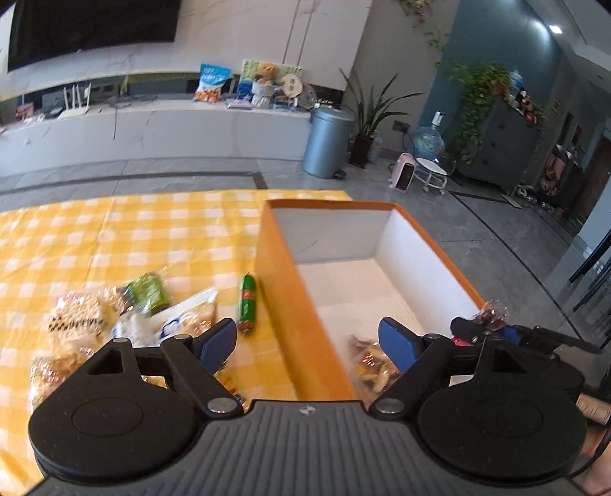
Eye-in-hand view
Query: What's the depth to the surface at x=425, y=304? A rough figure will do. Write numbers in words.
Result: Thirty-seven centimetres
Query: Can you tell how far the surface at x=536, y=311 is from the camera? A rough figure will do. Write numbers in words.
Result: One hundred eighteen centimetres
Query: Under 100 centimetres from the camera, the surface at x=395, y=262?
Result: Yes
Query: Quick one: depth of the surface at x=445, y=289? A rough figure will do. Write numbers in words.
Result: Thirty-four centimetres
Query: what is distance of the surface at x=381, y=160 to the camera
A rough figure will do. Write numbers in words.
Result: Two hundred fifteen centimetres
Query: What's the straight distance from the surface at x=536, y=311 over to the surface at x=91, y=179? A rough figure will do. Write numbers in words.
Result: Two hundred fifty centimetres
